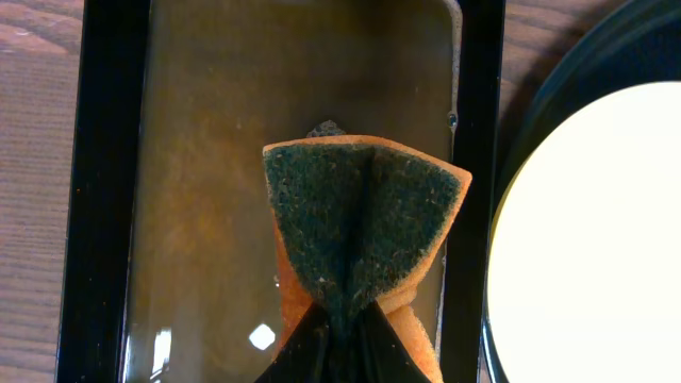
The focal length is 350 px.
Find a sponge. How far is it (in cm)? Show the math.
Position in the image: (367, 196)
Endpoints: (335, 337), (372, 137)
Size in the image = √((372 - 335)² + (337 - 137)²) = 203 px
Actual size ≈ 4.9 cm
Distance from the camera = focal length · actual size / size in the image = 350 · 4.9 / 203 = 8.4 cm
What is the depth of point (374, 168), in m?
0.09
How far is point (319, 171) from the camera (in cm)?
8.5
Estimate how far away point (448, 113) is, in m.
0.20
